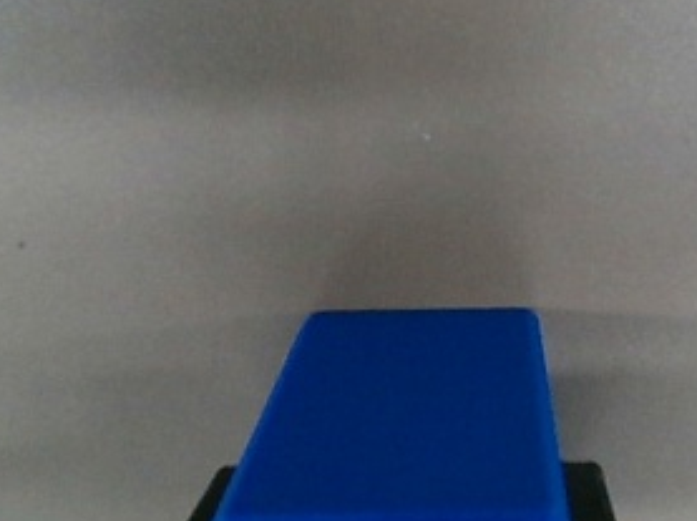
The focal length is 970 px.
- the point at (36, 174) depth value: 192 mm
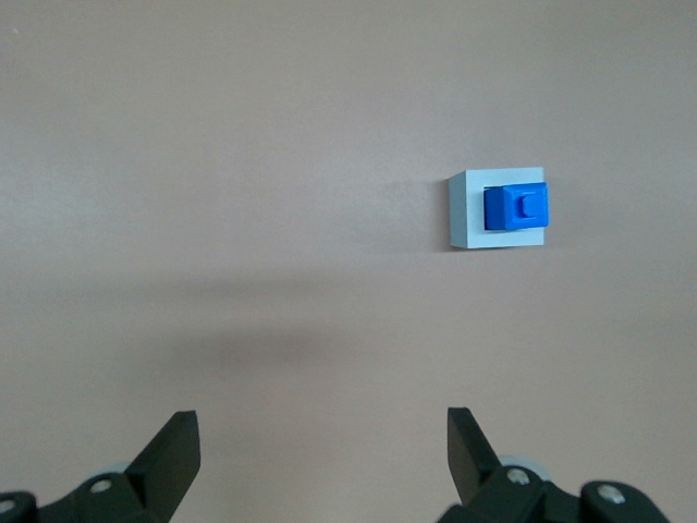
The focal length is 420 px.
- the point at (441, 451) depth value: 583 mm
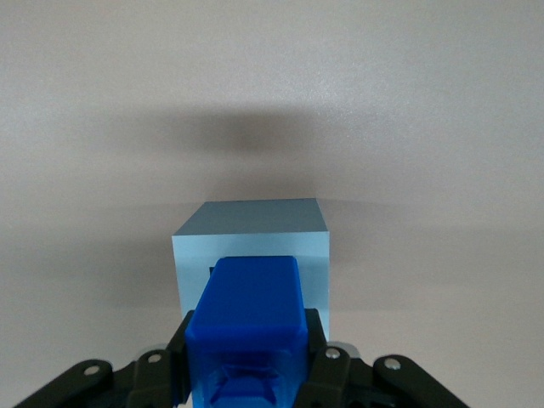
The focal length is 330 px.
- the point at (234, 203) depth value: 250 mm
